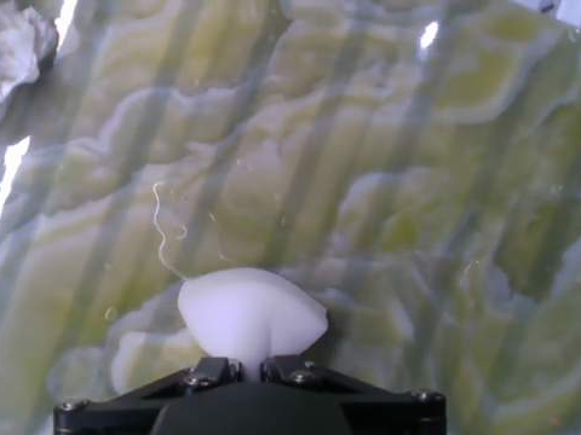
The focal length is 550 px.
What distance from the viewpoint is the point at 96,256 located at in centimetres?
26.7

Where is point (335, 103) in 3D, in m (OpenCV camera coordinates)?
(0.022, -0.055, 0.265)

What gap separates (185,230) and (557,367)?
189mm

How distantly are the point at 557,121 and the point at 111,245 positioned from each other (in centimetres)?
22.1

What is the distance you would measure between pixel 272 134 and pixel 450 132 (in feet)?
0.28

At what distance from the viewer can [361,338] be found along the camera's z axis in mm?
268

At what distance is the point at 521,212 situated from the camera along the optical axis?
26.6cm

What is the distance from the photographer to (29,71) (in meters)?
0.25

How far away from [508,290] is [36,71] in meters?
0.25

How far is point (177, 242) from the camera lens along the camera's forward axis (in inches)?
10.51

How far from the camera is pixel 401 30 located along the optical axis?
0.864 feet

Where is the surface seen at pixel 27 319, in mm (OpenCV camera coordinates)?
(-132, 51, 268)

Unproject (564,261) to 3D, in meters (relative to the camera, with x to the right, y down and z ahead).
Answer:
(0.129, 0.021, 0.267)

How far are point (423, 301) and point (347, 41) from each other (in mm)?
130

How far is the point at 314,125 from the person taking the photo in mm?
265

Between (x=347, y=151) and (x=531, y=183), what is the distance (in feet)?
0.29

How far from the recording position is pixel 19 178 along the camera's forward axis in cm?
26.6

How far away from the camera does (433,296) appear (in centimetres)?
26.7
